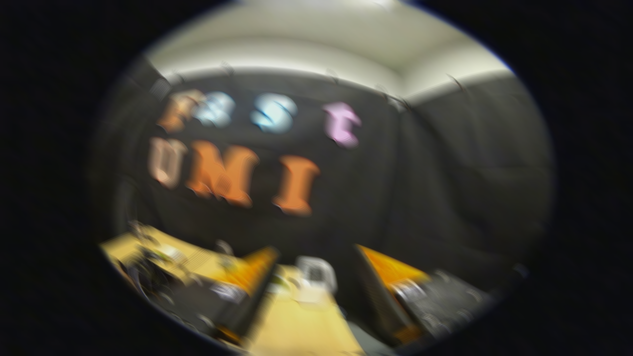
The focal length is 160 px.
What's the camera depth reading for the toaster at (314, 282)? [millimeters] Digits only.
458
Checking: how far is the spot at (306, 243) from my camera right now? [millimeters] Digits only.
806
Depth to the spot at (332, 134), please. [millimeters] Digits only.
769
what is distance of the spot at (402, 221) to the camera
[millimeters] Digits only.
758
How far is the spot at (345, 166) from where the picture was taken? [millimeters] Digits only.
795
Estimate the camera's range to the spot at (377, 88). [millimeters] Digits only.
1211
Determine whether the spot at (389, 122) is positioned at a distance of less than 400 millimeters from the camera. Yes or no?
no
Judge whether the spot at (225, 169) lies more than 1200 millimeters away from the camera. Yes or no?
no
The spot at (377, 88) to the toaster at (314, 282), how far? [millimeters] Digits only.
1802
